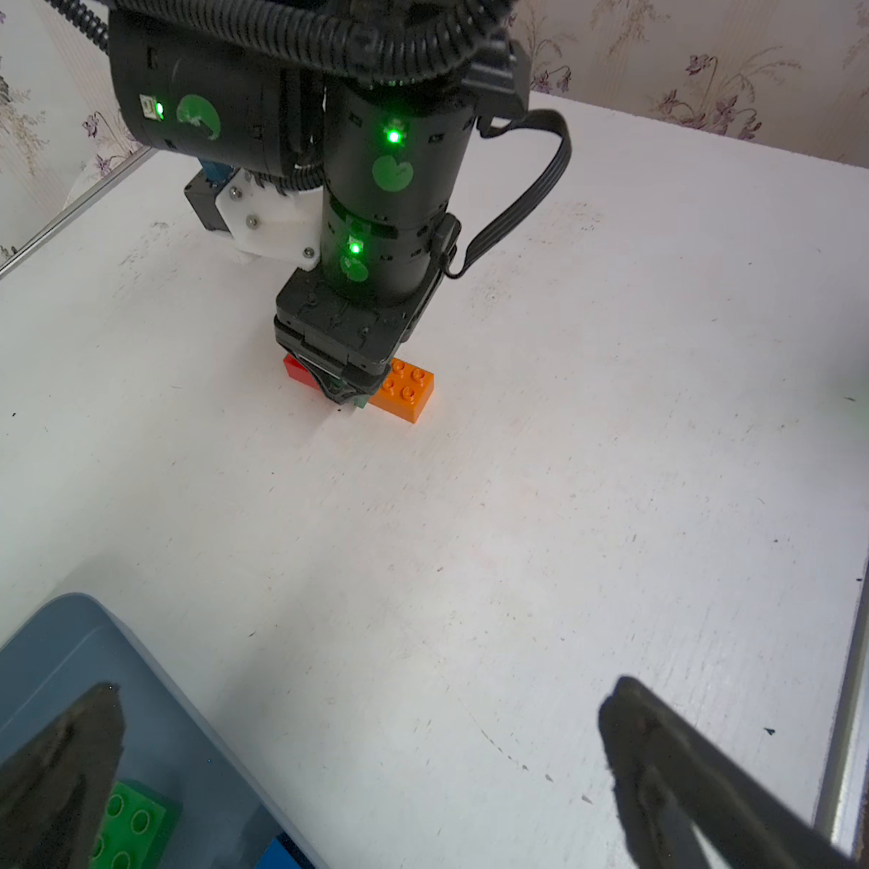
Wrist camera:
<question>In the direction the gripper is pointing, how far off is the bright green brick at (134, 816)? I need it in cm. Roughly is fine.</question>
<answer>7 cm</answer>
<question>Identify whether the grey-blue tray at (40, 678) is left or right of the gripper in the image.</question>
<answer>left</answer>
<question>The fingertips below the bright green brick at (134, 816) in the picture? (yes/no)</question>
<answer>no</answer>
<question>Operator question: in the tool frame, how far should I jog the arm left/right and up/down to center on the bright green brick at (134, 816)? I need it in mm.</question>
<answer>left 113 mm and down 175 mm</answer>
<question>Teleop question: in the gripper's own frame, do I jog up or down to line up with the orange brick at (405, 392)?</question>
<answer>down</answer>
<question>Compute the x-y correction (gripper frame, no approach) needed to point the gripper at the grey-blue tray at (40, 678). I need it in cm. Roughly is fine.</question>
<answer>left 20 cm and down 17 cm</answer>
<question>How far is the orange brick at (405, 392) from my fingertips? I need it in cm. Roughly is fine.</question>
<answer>26 cm</answer>
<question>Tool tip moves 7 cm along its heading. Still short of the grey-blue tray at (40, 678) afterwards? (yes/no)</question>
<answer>yes</answer>
